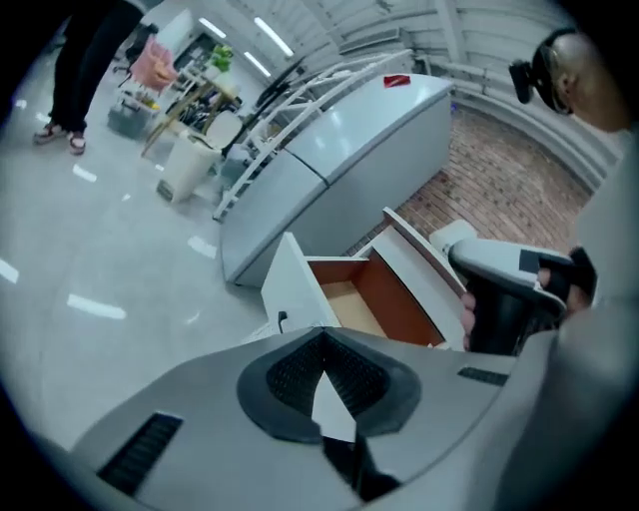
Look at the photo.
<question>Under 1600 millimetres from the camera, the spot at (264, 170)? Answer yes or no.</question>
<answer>yes</answer>
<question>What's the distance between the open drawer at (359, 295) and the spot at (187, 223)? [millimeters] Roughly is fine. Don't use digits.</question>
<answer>nine hundred seventy-eight millimetres</answer>
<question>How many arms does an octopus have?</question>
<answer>Eight</answer>
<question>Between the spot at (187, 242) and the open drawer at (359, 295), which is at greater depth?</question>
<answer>the spot at (187, 242)</answer>
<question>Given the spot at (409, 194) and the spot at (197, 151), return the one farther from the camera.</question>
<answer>the spot at (409, 194)</answer>
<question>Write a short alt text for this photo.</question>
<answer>A fisheye view over a gripper shows furniture in a bright workspace, with people nearby.</answer>
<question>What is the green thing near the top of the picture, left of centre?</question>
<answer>It looks like a leafy green plant.</answer>
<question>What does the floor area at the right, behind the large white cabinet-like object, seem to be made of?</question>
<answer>It looks like it is made of brick, or something patterned like brick.</answer>
